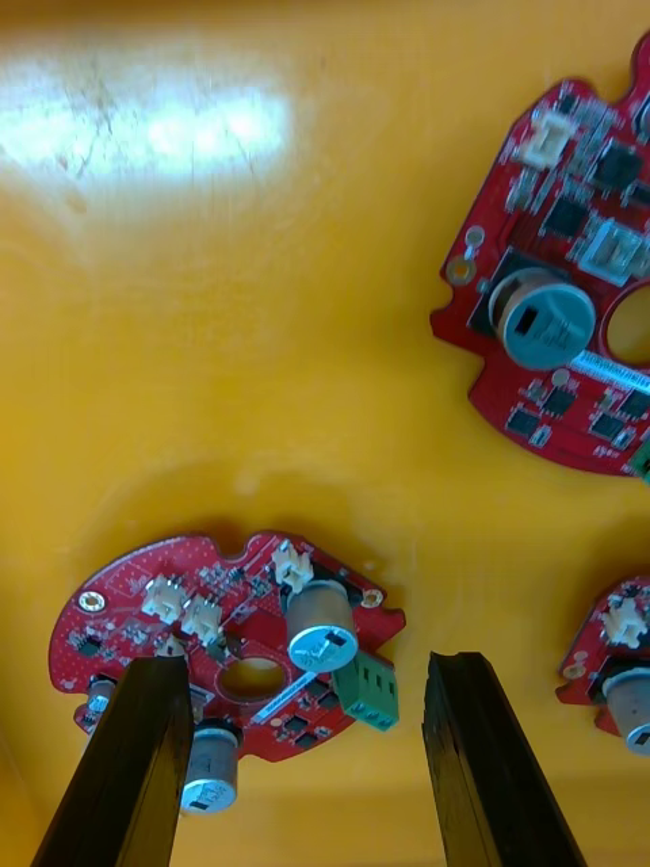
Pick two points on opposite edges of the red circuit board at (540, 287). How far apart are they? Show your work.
True size ≈ 7.4 cm
Endpoints: (540, 99), (540, 454)
Apparent size = 454 - 99 = 355 px
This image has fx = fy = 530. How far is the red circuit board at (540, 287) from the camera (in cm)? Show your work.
Distance = focal length · true size / apparent size = 530 · 7.4 / 355 = 11.0 cm
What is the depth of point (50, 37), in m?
0.101
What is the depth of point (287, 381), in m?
0.124
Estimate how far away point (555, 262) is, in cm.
10.5
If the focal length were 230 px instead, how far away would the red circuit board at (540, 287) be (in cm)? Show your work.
Distance = focal length · true size / apparent size = 230 · 7.4 / 355 = 4.8 cm
